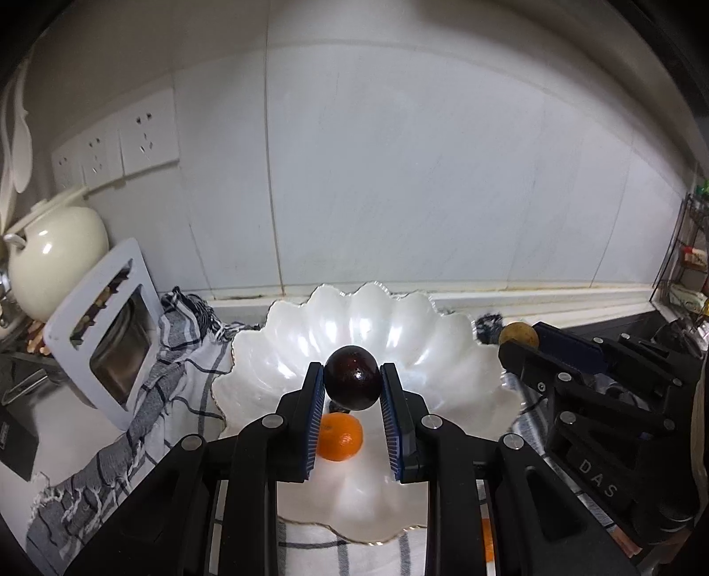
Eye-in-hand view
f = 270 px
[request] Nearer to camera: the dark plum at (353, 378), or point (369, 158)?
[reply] dark plum at (353, 378)
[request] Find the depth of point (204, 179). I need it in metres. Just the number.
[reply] 0.256
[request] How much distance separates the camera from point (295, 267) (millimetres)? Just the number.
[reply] 342
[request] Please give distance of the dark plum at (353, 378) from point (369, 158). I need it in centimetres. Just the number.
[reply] 24.2
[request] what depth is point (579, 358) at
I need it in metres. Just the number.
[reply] 0.112
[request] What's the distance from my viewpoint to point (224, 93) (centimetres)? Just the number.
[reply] 19.9
